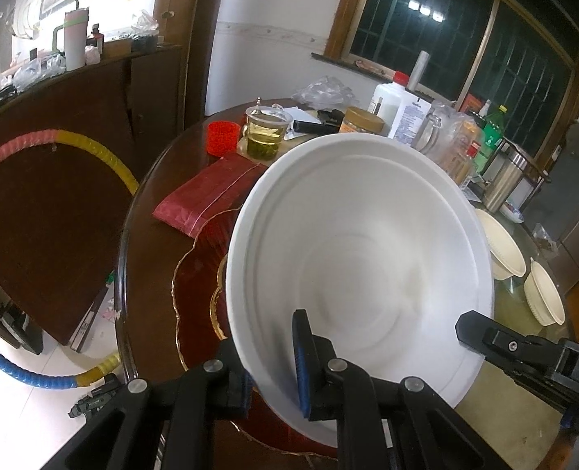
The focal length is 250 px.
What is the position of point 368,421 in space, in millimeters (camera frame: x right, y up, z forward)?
(22, -48, 51)

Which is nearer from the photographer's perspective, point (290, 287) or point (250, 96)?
point (290, 287)

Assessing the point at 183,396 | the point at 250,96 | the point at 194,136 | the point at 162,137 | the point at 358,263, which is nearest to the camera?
the point at 183,396

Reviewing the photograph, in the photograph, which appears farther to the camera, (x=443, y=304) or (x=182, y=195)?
(x=182, y=195)

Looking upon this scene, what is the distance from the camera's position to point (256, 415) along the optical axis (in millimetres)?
96

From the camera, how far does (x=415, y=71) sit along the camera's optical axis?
1152 millimetres

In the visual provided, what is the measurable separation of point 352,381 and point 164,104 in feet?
4.747

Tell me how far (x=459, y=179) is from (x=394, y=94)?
260 mm

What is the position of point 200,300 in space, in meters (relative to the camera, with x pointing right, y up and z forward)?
(-0.053, -0.039, 0.140)

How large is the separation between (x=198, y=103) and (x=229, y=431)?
5.694 feet

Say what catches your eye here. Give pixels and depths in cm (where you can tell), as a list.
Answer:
- steel flask [503, 179]
- red packet [204, 196]: 28.0 cm
- charger [200, 286]: 14.5 cm
- red cup [222, 137]: 36.5 cm

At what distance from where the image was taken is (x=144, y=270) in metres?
0.215

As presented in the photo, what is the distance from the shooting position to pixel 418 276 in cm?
14.7

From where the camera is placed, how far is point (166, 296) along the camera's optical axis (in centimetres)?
20.5

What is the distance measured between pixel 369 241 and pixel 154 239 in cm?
21.4

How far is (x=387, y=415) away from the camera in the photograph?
0.206 feet

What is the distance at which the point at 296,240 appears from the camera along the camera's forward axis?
128 mm

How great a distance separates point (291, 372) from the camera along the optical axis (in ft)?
0.302
